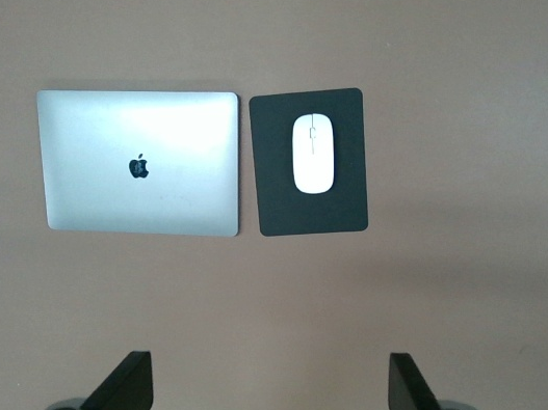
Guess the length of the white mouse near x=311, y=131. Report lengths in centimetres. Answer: 11.5 cm.
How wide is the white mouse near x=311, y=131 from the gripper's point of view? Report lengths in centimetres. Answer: 5.9 cm.
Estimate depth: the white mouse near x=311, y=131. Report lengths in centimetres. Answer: 57.7 cm.
